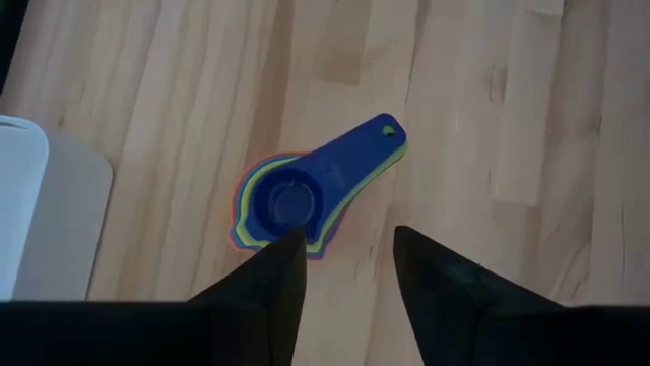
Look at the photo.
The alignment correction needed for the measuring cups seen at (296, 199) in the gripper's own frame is 33mm left and 37mm down.
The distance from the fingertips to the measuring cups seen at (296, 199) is 137mm.
